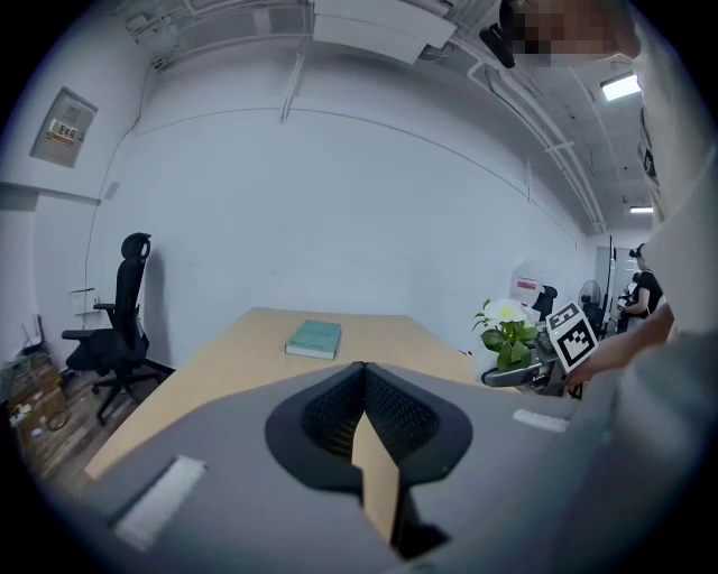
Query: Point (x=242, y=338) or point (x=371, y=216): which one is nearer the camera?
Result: point (x=242, y=338)
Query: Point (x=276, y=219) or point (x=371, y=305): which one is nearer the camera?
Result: point (x=276, y=219)
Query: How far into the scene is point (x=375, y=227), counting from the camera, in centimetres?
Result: 104.8
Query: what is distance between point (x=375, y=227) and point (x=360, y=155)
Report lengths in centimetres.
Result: 50.1
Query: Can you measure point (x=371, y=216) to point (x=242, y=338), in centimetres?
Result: 95.0
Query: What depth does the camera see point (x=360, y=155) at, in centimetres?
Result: 95.8
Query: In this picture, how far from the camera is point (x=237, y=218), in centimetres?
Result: 87.2
